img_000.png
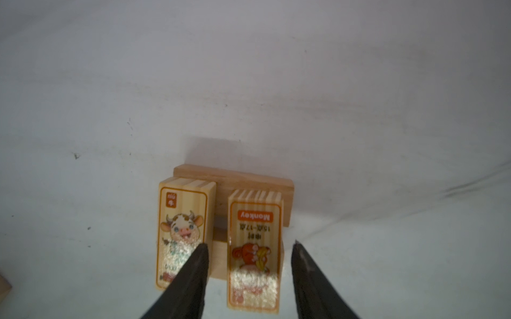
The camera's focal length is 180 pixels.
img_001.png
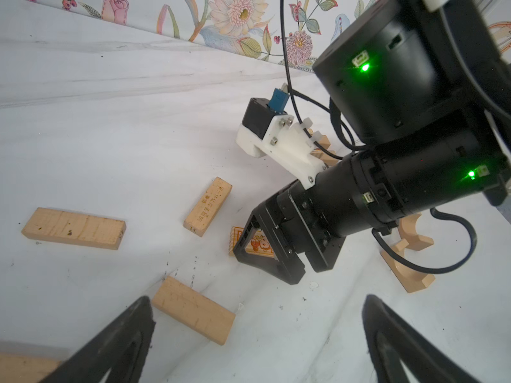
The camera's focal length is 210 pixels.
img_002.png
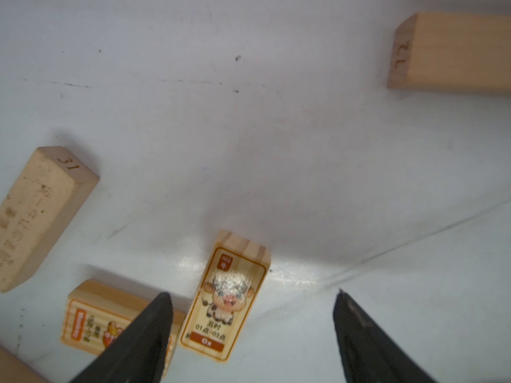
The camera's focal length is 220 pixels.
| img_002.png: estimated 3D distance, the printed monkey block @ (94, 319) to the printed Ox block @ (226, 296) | 2.8 inches |
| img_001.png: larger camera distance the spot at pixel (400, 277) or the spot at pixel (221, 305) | the spot at pixel (400, 277) |
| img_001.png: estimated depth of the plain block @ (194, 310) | 8.0 inches |
